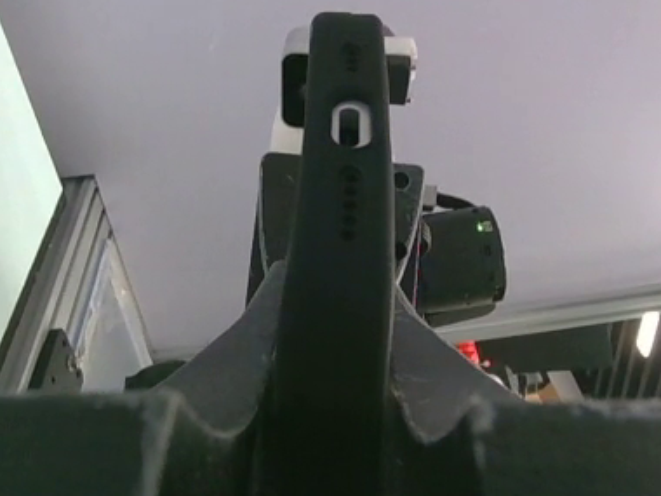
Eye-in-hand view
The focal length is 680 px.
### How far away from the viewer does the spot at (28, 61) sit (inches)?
26.0 in.

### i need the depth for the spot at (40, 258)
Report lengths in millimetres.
I'd say 610 mm.

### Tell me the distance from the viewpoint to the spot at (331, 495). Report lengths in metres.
The spot at (331, 495) sits about 0.080 m away.

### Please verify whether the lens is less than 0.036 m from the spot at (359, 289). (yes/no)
no

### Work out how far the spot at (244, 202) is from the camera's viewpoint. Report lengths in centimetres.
Around 80.4 cm.

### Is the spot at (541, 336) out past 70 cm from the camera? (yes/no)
yes

